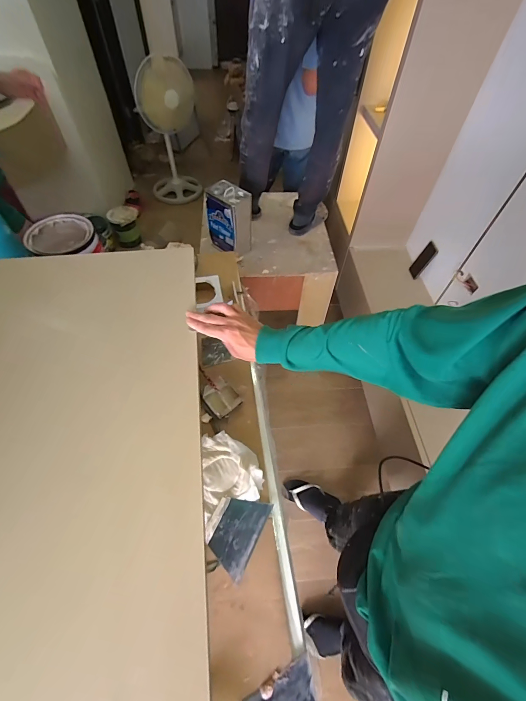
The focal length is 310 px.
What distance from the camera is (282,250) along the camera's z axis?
4.365ft

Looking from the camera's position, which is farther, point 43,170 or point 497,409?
point 43,170

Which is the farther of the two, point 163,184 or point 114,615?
point 163,184

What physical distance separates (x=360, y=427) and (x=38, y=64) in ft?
8.031

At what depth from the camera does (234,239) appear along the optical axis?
1.196 meters

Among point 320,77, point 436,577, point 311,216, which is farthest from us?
point 311,216

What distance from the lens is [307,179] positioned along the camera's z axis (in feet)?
3.935

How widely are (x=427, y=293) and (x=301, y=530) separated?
1.158m

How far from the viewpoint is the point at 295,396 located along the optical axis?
1.559 m

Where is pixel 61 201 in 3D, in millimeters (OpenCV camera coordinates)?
(-1266, -938, 1977)

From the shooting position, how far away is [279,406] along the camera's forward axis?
1.533 m

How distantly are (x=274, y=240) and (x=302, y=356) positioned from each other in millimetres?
955

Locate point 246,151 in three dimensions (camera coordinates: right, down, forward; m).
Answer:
(-0.060, -0.750, 1.171)

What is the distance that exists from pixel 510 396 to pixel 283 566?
504 millimetres

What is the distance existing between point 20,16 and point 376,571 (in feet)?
8.093

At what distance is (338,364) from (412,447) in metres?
0.740

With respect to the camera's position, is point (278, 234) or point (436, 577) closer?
point (436, 577)

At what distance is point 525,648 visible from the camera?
9.01 inches

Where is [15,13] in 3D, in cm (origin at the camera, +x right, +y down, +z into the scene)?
(-111.9, -153.1, 142.5)

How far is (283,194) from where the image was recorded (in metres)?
1.541

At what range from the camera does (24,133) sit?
1.629 metres

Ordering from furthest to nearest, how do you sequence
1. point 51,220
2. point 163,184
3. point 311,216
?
point 163,184 > point 311,216 > point 51,220

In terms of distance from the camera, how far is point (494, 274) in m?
1.082
